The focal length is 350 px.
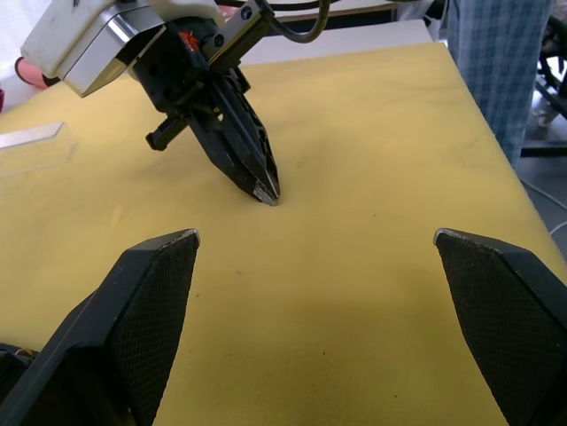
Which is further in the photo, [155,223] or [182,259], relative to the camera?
[155,223]

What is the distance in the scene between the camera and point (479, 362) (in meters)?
0.08

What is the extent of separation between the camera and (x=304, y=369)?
11.8cm

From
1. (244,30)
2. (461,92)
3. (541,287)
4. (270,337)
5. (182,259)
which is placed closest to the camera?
(541,287)

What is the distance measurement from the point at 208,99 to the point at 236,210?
6.5cm

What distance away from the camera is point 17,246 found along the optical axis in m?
0.20

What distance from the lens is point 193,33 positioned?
0.619 feet

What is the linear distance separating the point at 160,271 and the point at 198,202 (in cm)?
13.8

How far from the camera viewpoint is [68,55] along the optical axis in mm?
153

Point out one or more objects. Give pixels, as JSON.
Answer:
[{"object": "clear cover", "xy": [34, 147]}]

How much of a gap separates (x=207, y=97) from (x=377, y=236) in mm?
121

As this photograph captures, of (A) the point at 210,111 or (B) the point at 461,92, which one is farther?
(B) the point at 461,92

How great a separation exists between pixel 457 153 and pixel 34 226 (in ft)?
0.87

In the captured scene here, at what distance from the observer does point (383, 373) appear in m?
0.11

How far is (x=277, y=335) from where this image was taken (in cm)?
12.9

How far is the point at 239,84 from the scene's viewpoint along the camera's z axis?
0.697 feet

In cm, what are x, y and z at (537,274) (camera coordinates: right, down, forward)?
(4.9, 1.3, 6.9)

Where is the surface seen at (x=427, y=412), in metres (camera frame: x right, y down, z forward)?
(0.040, 0.057, 0.099)
